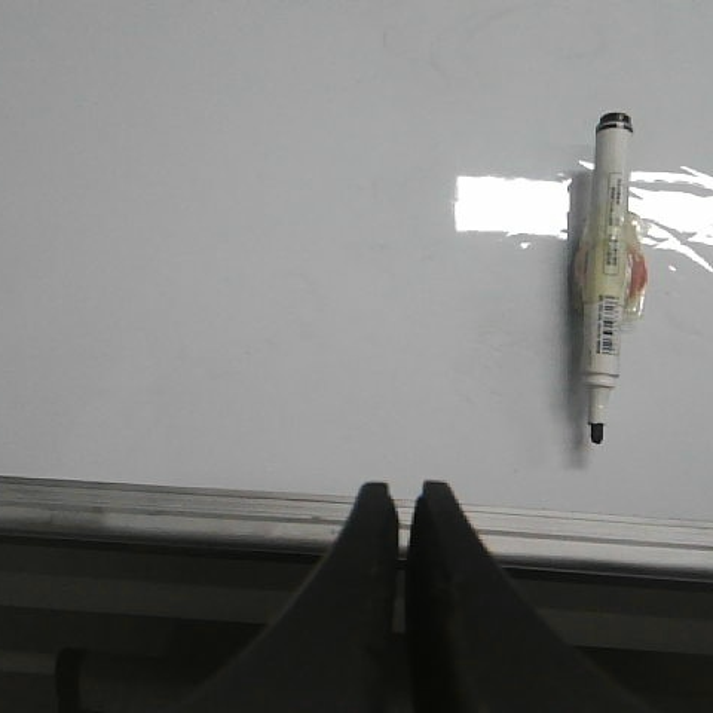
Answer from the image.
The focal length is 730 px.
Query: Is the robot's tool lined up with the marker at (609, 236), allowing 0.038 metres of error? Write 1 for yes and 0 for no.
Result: 0
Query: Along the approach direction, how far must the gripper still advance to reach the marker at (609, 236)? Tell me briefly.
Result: Roughly 0.190 metres.
